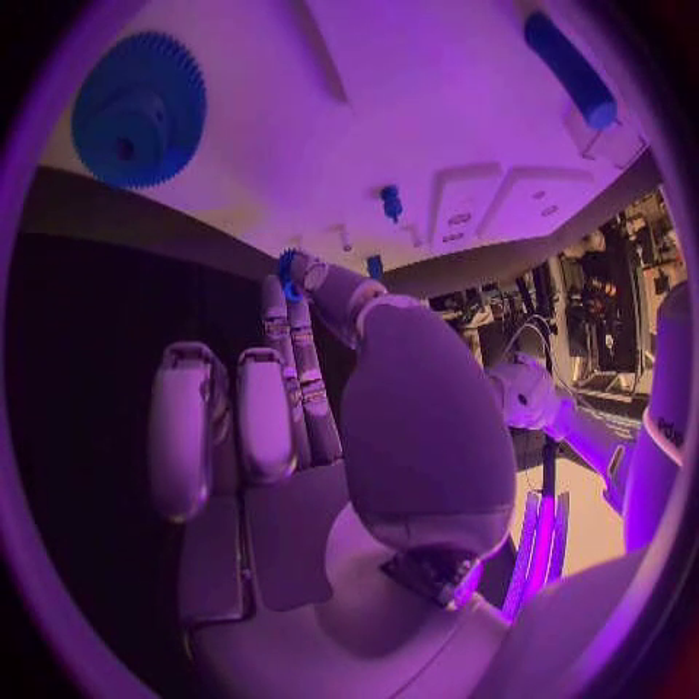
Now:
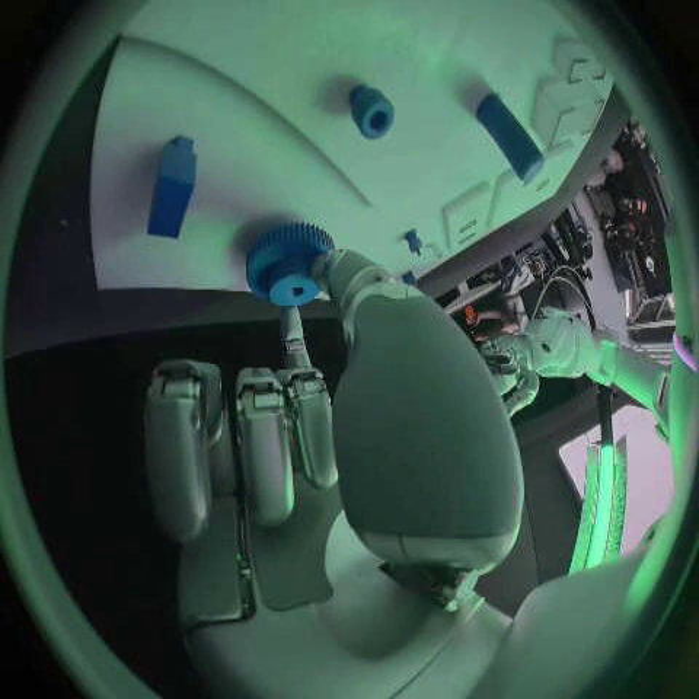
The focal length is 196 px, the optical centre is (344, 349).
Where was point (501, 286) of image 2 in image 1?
[462, 316]
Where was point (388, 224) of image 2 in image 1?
[363, 158]
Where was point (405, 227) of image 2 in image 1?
[384, 180]
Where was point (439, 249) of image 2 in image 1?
[418, 237]
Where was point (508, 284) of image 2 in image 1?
[469, 317]
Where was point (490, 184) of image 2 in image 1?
[501, 169]
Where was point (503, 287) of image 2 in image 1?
[463, 318]
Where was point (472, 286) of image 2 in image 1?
[433, 308]
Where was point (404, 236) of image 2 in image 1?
[380, 192]
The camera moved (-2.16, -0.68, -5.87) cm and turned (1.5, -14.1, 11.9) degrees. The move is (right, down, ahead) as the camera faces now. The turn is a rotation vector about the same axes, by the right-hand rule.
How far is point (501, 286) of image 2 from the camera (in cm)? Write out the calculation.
Match in image 1: (462, 316)
Lens distortion: too large to triangulate
Estimated depth ~ 115.7 cm
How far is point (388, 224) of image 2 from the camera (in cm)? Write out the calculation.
Match in image 1: (363, 158)
Lens distortion: too large to triangulate
Estimated depth ~ 15.5 cm
